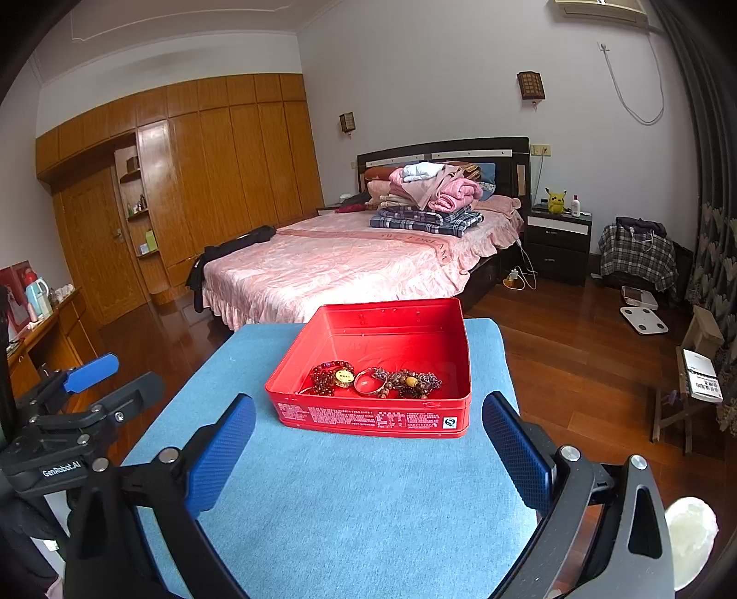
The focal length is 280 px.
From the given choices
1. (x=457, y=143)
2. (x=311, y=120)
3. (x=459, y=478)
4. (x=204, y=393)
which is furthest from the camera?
(x=311, y=120)

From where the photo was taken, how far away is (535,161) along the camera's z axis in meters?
1.724

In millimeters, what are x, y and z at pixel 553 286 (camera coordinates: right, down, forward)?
(1265, -190, 1640)

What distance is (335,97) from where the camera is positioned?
9.036 feet

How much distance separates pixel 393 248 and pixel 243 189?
265.1 centimetres

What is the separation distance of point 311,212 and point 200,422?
3733 mm

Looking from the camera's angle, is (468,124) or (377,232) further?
(468,124)

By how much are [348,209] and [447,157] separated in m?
1.047

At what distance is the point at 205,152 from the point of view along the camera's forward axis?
244.0cm

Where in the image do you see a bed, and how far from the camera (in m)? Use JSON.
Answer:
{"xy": [359, 263], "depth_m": 1.080}

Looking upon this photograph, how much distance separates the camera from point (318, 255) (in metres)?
1.250

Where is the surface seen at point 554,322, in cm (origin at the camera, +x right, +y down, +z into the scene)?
(99.9, 4.4, 128.7)

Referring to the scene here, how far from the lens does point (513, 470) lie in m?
0.076

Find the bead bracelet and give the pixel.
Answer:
(330, 376)

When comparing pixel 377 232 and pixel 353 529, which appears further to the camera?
pixel 377 232

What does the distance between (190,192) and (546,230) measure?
3.394 metres

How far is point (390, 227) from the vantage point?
1548 millimetres

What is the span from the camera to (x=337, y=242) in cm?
144.8

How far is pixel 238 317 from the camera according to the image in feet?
4.008
